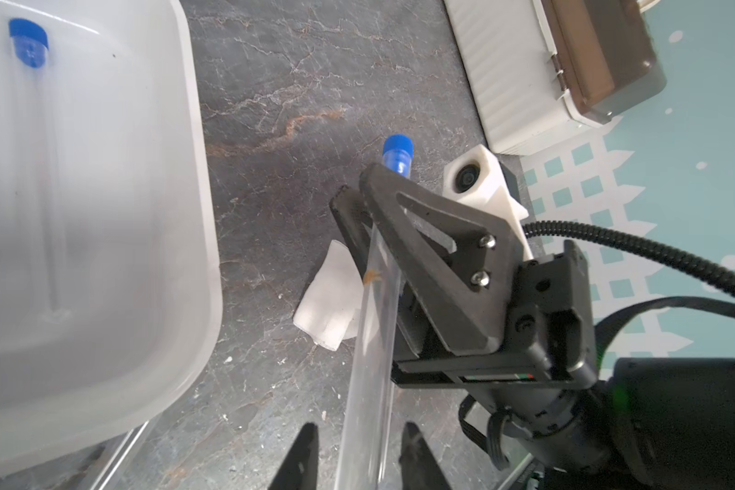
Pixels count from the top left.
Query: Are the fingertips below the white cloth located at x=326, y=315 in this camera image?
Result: Yes.
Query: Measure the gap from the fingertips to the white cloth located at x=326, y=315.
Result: Roughly 167 mm.
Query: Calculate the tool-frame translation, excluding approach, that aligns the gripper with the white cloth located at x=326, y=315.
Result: 25 mm left, then 64 mm down.
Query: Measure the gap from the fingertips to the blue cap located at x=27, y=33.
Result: Roughly 264 mm.
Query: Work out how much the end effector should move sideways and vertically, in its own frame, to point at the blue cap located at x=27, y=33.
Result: 184 mm left, then 120 mm up.
